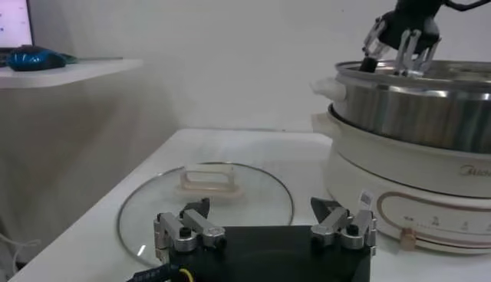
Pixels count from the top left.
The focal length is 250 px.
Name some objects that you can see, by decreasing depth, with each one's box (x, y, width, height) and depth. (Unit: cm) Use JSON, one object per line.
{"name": "white cable", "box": [0, 233, 41, 41], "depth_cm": 103.8}
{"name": "glass pot lid", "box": [117, 162, 177, 105], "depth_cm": 40.7}
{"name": "blue computer mouse", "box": [7, 46, 60, 25], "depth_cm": 40.3}
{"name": "white shelf", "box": [0, 59, 143, 30], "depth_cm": 35.8}
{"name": "white electric cooker", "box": [312, 107, 179, 147], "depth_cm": 29.8}
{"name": "stainless steel steamer pot", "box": [333, 61, 158, 92], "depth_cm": 25.5}

